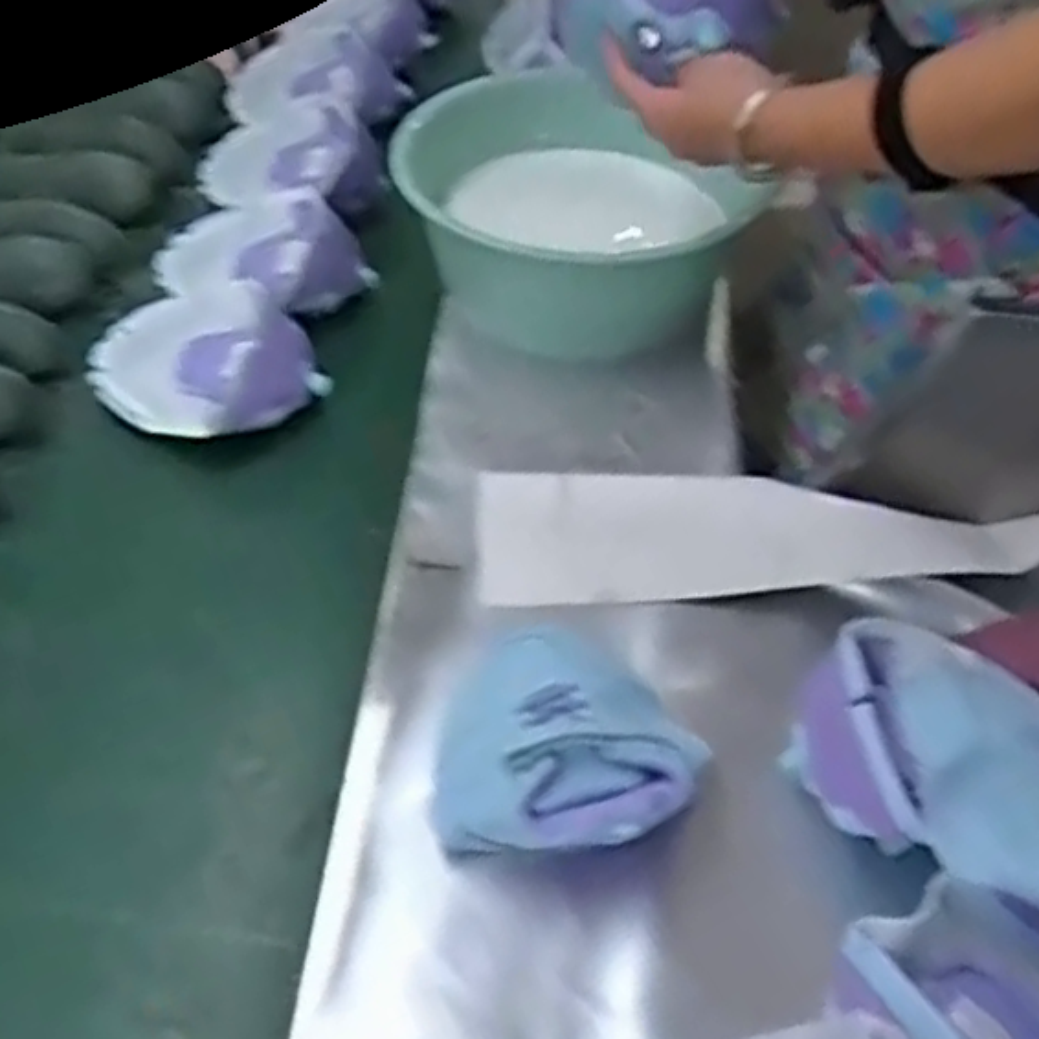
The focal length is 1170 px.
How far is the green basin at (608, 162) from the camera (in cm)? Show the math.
Endpoints: (397, 125), (703, 302)
Actual span ≈ 30.3 cm
Apparent span = √((703 - 397)² + (302 - 125)²) = 354 px
Depth = focal length · actual span / apparent span = 1170 · 30.3 / 354 = 100.1 cm
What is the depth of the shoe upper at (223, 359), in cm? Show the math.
Endpoints: (94, 394), (308, 339)
Actual span ≈ 17.8 cm
Apparent span = √((308 - 94)² + (394 - 339)²) = 221 px
Depth = focal length · actual span / apparent span = 1170 · 17.8 / 221 = 94.2 cm
